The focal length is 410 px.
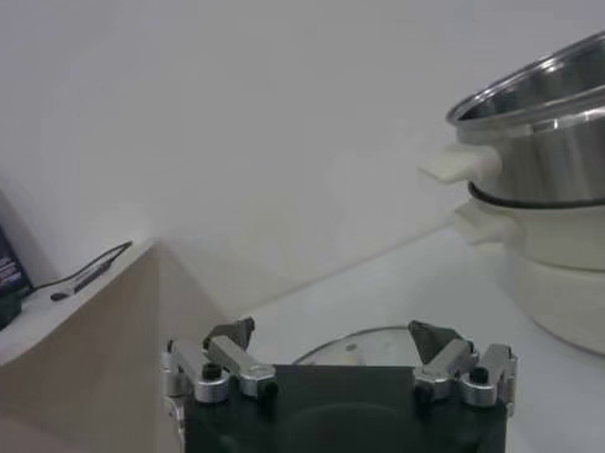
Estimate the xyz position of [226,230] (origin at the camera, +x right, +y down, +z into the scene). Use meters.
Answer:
(-0.136, 0.008, 0.735)

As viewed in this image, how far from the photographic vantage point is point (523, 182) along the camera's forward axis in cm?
30.1

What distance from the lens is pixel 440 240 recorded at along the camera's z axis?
0.654m

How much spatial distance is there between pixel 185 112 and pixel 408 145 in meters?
0.378

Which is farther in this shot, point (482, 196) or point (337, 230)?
point (337, 230)

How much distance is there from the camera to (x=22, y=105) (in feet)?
2.323

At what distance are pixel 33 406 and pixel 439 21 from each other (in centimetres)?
107.1

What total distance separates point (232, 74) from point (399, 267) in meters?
0.414

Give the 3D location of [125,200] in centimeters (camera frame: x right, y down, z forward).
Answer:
(-31.6, -4.7, 73.6)

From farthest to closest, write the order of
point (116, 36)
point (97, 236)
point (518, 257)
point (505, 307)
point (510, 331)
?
point (97, 236) > point (116, 36) > point (505, 307) > point (510, 331) > point (518, 257)

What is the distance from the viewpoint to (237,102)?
0.676 metres

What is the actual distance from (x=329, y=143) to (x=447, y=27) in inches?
10.05

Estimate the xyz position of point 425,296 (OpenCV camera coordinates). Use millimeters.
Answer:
(165, 93, 534)

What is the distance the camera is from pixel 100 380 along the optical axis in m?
0.835

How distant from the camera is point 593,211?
26.2 cm

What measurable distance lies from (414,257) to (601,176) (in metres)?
0.400

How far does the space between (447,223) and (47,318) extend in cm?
60.2

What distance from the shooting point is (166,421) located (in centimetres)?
85.2

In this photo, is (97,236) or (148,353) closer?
(97,236)

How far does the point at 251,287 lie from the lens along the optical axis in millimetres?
760

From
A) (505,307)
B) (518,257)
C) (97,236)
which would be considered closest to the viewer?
(518,257)

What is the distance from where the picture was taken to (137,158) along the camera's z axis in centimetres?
71.4

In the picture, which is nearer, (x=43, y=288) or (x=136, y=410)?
(x=43, y=288)
